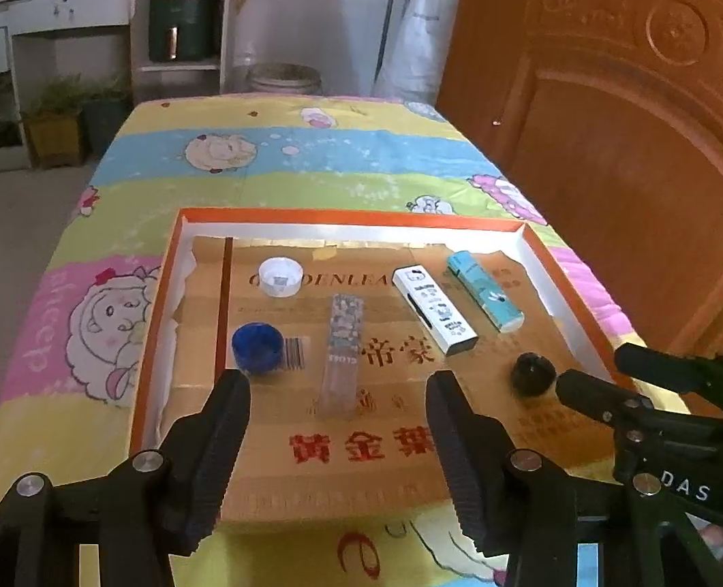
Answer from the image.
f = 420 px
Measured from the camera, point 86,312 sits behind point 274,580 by 8.9 centimeters.
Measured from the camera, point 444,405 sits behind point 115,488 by 4.1 centimeters.
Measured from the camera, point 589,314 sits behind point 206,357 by 4.5 centimeters.
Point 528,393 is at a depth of 25.6 centimeters.
